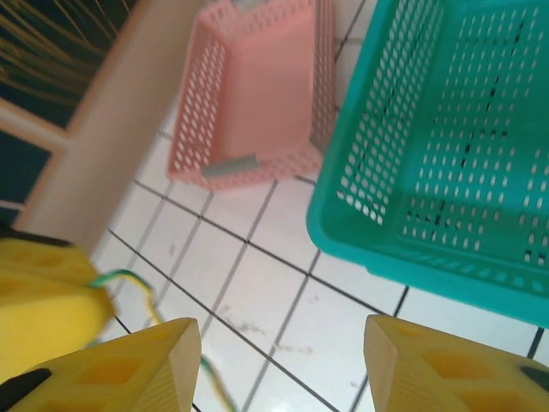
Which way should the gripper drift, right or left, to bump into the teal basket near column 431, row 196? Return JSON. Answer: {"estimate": "right"}
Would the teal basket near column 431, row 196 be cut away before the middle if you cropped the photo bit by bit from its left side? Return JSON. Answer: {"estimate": "no"}
